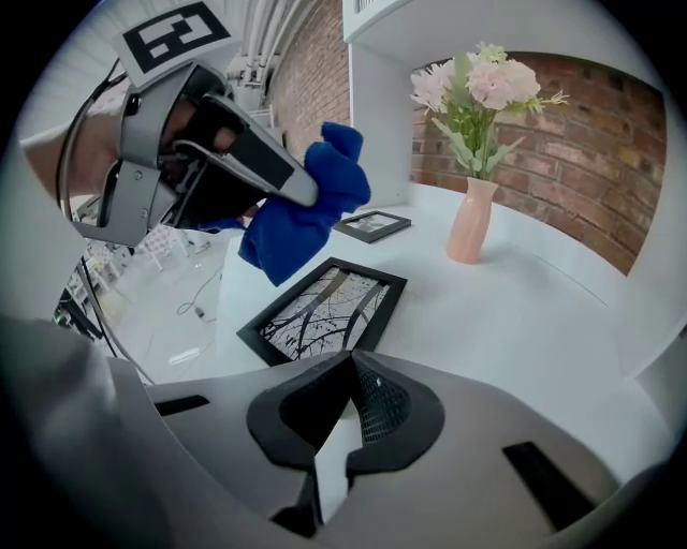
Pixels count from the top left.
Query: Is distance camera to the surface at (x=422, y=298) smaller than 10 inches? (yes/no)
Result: yes
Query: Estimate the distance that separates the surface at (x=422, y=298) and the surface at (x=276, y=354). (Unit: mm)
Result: about 156 millimeters
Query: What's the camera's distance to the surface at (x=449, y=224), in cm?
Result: about 37.7 centimeters
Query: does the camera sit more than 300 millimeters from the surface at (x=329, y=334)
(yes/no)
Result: no
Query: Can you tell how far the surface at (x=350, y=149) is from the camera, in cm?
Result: about 10.7 centimeters
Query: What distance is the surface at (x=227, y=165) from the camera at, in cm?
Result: about 7.0 centimeters
